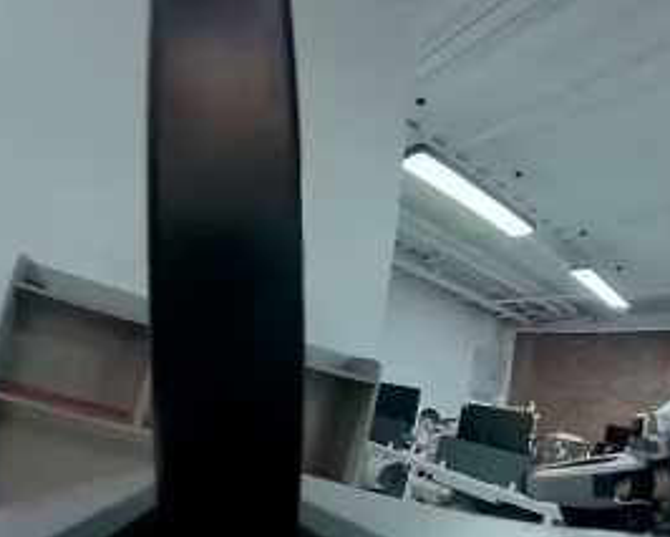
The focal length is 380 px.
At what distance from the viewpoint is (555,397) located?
4916 millimetres

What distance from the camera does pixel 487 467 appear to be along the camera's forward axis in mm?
2577

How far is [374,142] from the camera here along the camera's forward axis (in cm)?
129.2

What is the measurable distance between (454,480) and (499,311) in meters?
3.037

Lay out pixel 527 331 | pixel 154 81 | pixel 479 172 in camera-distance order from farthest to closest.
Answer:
pixel 527 331
pixel 479 172
pixel 154 81

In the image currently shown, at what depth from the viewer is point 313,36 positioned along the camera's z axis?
1222 millimetres

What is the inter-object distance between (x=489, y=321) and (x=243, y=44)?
593.4 centimetres

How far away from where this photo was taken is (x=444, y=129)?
2598 mm

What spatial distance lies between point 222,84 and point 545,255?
4.328m

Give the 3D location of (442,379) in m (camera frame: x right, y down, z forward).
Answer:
(1.415, 1.404, 4.966)

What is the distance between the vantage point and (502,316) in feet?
18.159

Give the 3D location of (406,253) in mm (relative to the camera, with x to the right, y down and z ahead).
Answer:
(837, -175, 4579)

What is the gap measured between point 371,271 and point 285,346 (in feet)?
3.743

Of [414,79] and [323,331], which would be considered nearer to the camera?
[323,331]

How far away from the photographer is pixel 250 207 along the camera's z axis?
63mm

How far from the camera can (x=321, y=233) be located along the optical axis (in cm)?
110.6

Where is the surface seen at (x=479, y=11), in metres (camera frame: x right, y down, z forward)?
(0.749, -1.197, 1.675)

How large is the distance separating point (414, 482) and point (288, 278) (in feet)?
12.339

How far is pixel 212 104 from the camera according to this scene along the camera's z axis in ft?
0.201

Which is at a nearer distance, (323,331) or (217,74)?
(217,74)

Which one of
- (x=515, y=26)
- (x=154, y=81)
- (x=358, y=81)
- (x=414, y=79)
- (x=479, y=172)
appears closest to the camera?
(x=154, y=81)

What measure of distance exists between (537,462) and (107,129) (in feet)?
10.197

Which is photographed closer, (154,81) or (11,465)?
(154,81)
